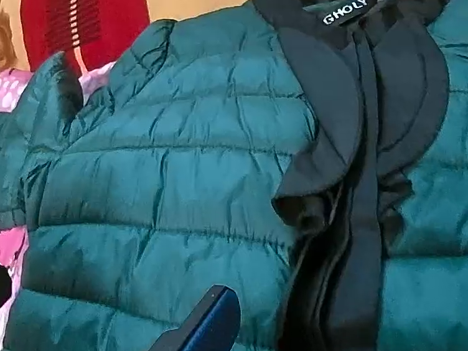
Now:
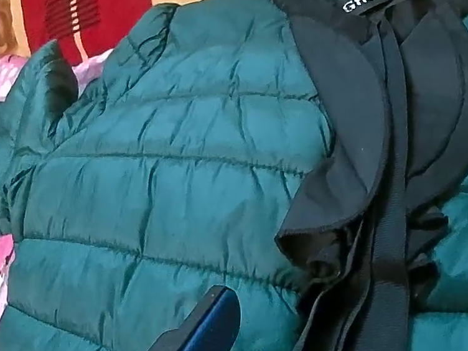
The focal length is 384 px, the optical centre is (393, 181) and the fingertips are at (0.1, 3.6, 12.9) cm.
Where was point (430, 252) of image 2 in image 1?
[398, 208]
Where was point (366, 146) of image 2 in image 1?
[343, 129]
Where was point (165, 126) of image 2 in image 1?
[173, 121]
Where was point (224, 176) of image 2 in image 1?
[227, 158]
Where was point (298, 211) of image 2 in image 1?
[289, 181]
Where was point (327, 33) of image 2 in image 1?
[309, 41]
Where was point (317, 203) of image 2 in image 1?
[304, 174]
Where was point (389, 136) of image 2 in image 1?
[362, 121]
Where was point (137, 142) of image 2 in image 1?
[148, 135]
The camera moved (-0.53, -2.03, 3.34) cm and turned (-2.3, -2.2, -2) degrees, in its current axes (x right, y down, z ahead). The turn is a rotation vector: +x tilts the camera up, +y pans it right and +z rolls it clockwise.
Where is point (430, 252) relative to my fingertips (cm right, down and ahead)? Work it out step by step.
In image 1: (398, 208)
Lens distortion: small
With the camera's turn undone = (398, 208) rotated by (2.3, 2.2, 2) degrees = (412, 193)
Disparity in y = 193 - 252 = -59 px
Pixels from centre = 193 - 181 = 12 px
Depth = (focal length * move down - pixels from centre * move ahead) / disparity = (384 * (-2.03) - 12 * 3.34) / (-59) = (-779.52 - 40.08) / (-59) = -819.6 / (-59) = 13.9 cm
Right of the camera = (x - centre x) * depth / focal length = (430 - 393) * 13.9 / 384 = 1.3 cm
Down from the camera = (y - centre y) * depth / focal length = (252 - 181) * 13.9 / 384 = 2.6 cm
Offset = (right, down, depth) - fingertips = (1.3, 2.6, 13.9) - (0.1, 3.6, 12.9) = (1.2, -1.0, 1.0) cm
Is that point where the fingertips would close? maybe
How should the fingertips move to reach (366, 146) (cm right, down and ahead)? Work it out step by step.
In image 1: (343, 129)
Lens distortion: small
With the camera's turn undone = (343, 129) rotated by (2.3, 2.2, 2) degrees = (360, 112)
Disparity in y = 112 - 146 = -34 px
Pixels from centre = 112 - 181 = -69 px
Depth = (focal length * move down - pixels from centre * move ahead) / disparity = (384 * (-2.03) - (-69) * 3.34) / (-34) = (-779.52 - (-230.46)) / (-34) = -549.06 / (-34) = 16.1 cm
Right of the camera = (x - centre x) * depth / focal length = (366 - 393) * 16.1 / 384 = -1.1 cm
Down from the camera = (y - centre y) * depth / focal length = (146 - 181) * 16.1 / 384 = -1.5 cm
Offset = (right, down, depth) - fingertips = (-1.1, -1.5, 16.1) - (0.1, 3.6, 12.9) = (-1.2, -5.1, 3.2) cm
Is that point where the fingertips would close? no
